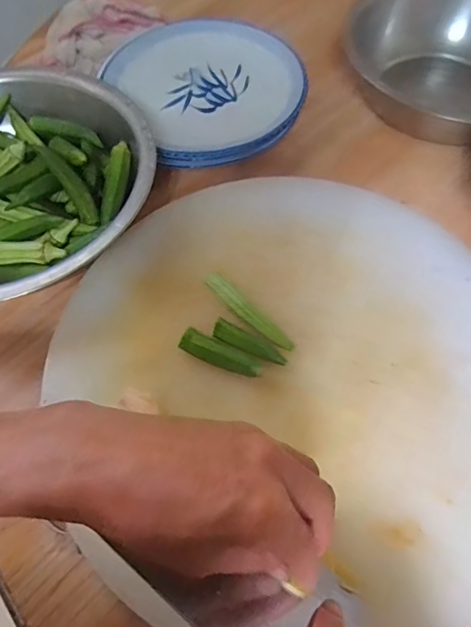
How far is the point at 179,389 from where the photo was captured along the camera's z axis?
0.377m

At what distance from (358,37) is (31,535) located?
2.079ft

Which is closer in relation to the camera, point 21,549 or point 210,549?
point 210,549

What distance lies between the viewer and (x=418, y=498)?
33.9 cm

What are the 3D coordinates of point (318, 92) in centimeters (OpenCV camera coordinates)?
(10.8, -28.9, 58.9)

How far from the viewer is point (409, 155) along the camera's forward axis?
539mm

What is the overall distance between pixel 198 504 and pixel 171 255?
25.8cm

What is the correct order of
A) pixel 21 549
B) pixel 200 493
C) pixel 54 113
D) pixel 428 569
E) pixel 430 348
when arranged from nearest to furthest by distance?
pixel 200 493
pixel 428 569
pixel 21 549
pixel 430 348
pixel 54 113

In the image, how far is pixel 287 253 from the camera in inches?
17.20

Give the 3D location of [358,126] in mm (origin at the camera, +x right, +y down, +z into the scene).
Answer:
(153, -233, 561)

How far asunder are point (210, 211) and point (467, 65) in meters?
0.412

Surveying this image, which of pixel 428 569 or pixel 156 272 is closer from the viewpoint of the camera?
pixel 428 569

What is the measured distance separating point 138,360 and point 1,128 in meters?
0.336

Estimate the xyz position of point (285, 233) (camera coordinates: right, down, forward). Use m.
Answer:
(0.049, -0.079, 0.444)

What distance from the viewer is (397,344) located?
1.302 feet

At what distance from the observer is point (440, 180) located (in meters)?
0.517

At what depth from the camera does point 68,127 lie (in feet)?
1.623

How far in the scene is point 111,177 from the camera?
0.462 meters

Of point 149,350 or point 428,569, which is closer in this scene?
point 428,569

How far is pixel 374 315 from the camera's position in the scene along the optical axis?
411mm

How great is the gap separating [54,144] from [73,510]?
16.71 inches

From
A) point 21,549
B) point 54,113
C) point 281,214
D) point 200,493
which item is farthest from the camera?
point 54,113

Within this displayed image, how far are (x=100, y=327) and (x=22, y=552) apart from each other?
18.3 cm
